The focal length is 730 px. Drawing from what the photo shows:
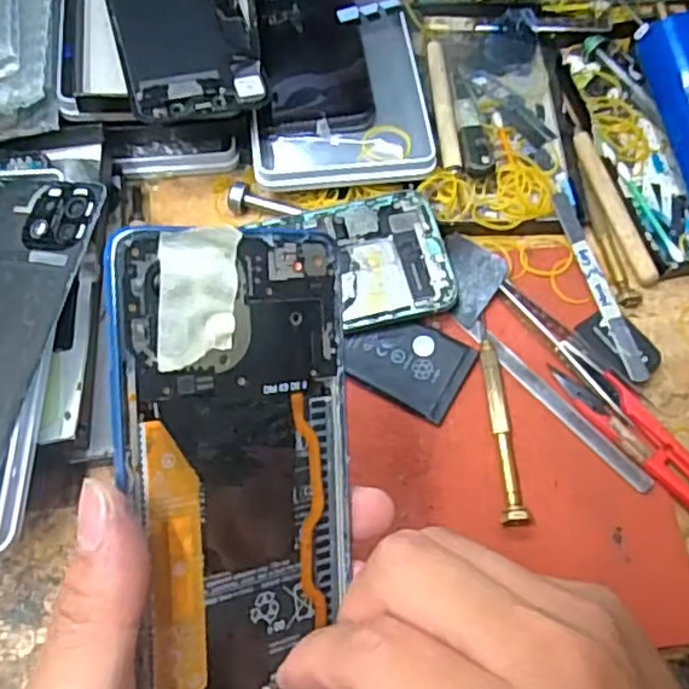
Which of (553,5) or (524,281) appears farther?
(553,5)

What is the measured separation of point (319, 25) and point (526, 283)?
8.00 inches

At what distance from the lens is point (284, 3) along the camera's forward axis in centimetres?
44.5

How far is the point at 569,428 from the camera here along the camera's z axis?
13.98 inches

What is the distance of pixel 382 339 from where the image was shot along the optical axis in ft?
1.21

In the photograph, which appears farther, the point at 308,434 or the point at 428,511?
the point at 428,511

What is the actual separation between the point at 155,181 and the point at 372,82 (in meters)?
0.14

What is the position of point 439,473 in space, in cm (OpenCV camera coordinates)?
(4.5, 6.1, 34.9)

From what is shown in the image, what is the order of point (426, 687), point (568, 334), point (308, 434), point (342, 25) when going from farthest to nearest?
point (342, 25), point (568, 334), point (308, 434), point (426, 687)

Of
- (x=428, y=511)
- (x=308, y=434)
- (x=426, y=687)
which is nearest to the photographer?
(x=426, y=687)

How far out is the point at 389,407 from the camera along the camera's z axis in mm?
360

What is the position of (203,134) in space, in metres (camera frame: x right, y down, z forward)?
(-0.081, -0.120, 0.411)

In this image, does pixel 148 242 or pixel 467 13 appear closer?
pixel 148 242

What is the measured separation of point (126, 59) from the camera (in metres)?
0.37

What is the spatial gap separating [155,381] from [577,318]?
0.25 m

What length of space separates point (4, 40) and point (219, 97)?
0.10 metres

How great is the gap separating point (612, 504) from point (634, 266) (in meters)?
0.13

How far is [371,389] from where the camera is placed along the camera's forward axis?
1.188ft

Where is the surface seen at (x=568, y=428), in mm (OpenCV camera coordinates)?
(108, 40, 355)

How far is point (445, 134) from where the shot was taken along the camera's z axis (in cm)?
41.8

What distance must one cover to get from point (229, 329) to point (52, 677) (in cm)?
9.7

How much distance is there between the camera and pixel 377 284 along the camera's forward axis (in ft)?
1.24

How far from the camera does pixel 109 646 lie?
0.18m
